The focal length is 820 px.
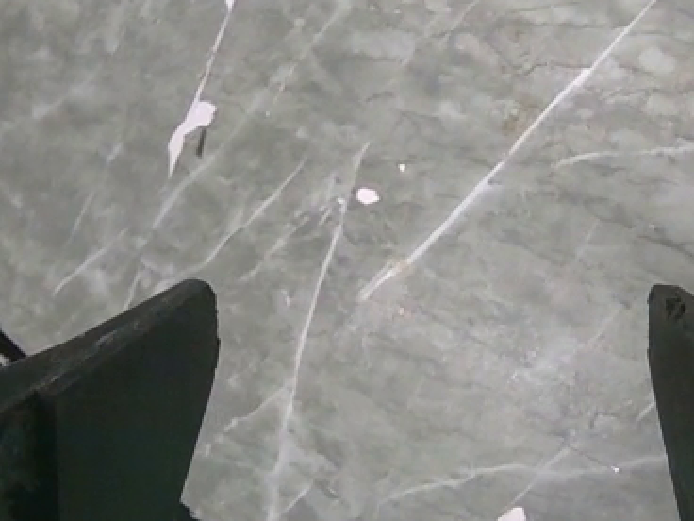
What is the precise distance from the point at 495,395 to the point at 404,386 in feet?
0.10

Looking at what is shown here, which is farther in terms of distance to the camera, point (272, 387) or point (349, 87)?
point (272, 387)

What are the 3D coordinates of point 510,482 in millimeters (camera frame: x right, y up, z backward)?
(47, -63, -233)

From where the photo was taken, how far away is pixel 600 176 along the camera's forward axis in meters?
0.21

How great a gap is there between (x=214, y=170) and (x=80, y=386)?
20.2cm

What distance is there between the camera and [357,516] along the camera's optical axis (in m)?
0.27

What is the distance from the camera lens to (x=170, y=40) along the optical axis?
0.31m

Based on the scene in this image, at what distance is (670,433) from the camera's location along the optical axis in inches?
5.10

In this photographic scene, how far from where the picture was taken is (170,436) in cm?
13.4

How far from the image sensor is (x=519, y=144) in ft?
0.75

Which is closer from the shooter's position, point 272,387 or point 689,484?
point 689,484

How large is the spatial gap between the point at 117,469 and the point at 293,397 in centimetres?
16.7

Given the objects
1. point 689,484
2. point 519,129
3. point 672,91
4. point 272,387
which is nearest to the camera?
point 689,484

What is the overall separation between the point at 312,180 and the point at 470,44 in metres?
0.07

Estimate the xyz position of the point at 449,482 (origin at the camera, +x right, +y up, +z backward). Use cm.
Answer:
(3.1, -6.5, -24.5)

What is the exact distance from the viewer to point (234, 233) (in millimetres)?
294

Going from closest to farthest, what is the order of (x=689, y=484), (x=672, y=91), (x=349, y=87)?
(x=689, y=484) → (x=672, y=91) → (x=349, y=87)

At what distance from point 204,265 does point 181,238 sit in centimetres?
1.5

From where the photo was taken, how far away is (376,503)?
10.28 inches

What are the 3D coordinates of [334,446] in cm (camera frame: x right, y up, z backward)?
(-0.3, -5.9, -27.0)

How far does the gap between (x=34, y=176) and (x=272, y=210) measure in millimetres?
132

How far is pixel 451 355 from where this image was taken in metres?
0.24
